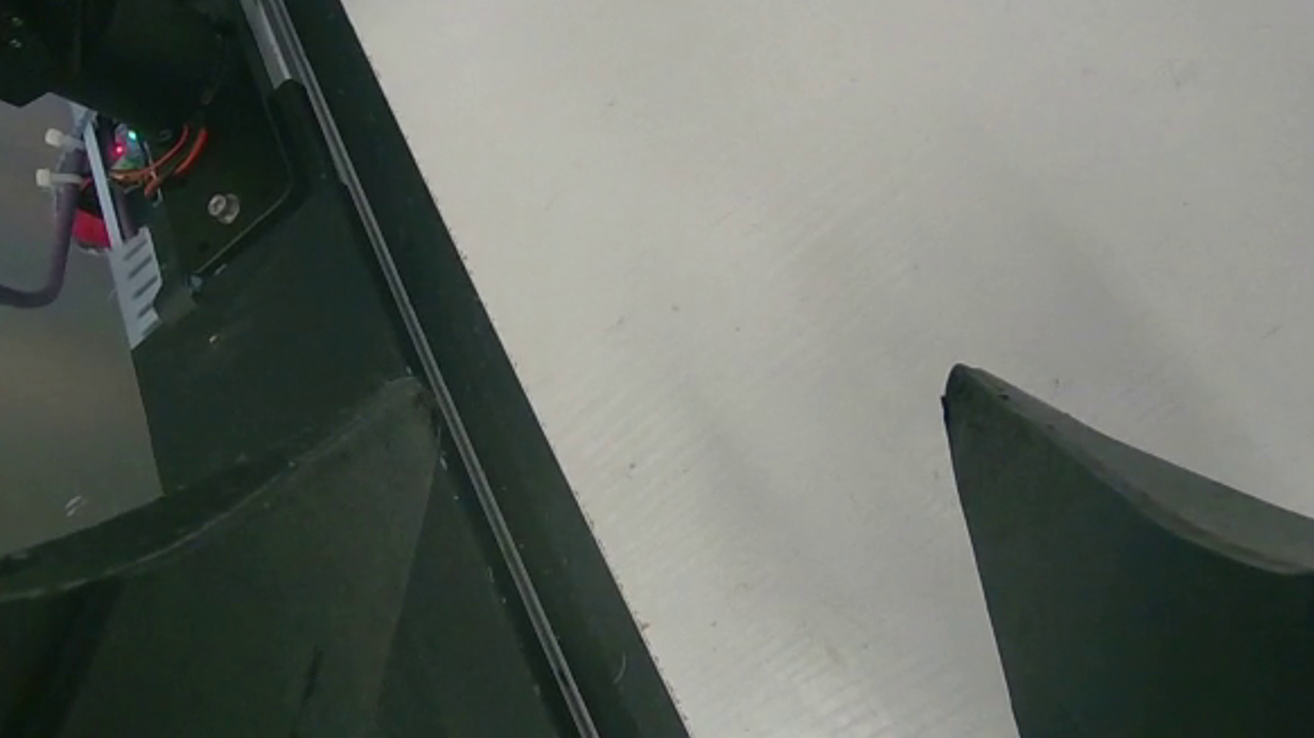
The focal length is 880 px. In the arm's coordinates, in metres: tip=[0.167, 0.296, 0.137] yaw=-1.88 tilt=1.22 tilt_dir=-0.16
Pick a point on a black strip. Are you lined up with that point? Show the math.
Black strip: at (642, 730)
Spot straight below the gripper: (860, 465)
Gap right in the picture ~ -0.071 m
Gap up in the picture ~ -0.075 m
Picture right, in the arm's axes = (cos(yaw), sin(yaw)) = (cos(-1.88), sin(-1.88)) = (-0.304, -0.953)
Picture up, in the arm's axes = (-sin(yaw), cos(yaw)) = (0.953, -0.304)
Move = gap right * picture right + gap up * picture up = -0.071 * (-0.304, -0.953) + (-0.075) * (0.953, -0.304) = (-0.050, 0.090) m
Goal = tip + move = (0.167, 0.296) + (-0.050, 0.090) = (0.117, 0.386) m
Distance to move = sqrt((-0.050)**2 + 0.090**2) = 0.103 m
Lined up (within 0.02 m)? 0.103 >= 0.02, so no
